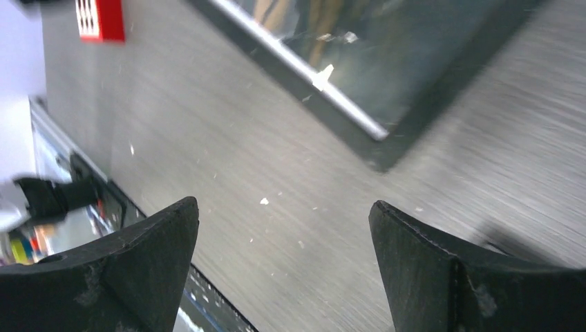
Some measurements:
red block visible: yes
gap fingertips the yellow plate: yellow plate not visible
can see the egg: no
